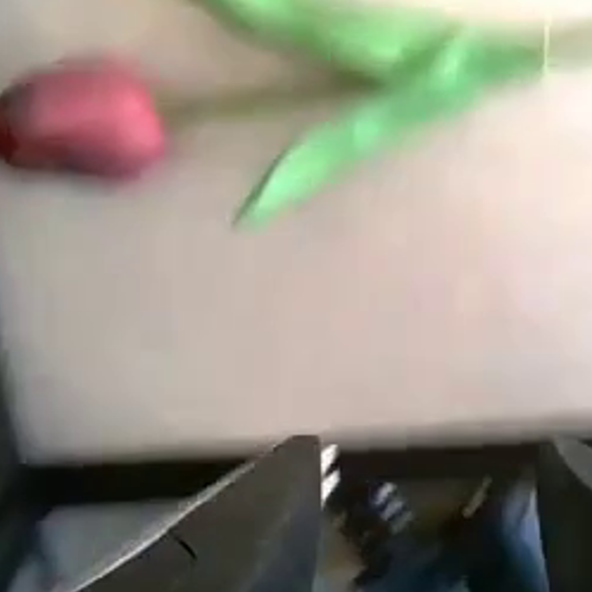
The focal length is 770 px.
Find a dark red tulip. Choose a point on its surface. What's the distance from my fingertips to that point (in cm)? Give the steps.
Where the fingertips would meet: at (409, 463), depth ≈ 11.0 cm
Dark red tulip: at (77, 120), depth ≈ 19.9 cm
Forward = object depth - fingertip depth = 19.9 - 11.0 = 8.9 cm
Right of the fingertips ≈ -7.8 cm
Down from the fingertips ≈ -7.3 cm
Straight-line distance = sqrt(forward^2 + right^2 + down^2) = sqrt(8.9^2 + (-7.8)^2 + (-7.3)^2) = 13.9 cm
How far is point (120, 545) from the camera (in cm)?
26.4
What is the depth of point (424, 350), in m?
0.272
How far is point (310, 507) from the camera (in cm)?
9.1
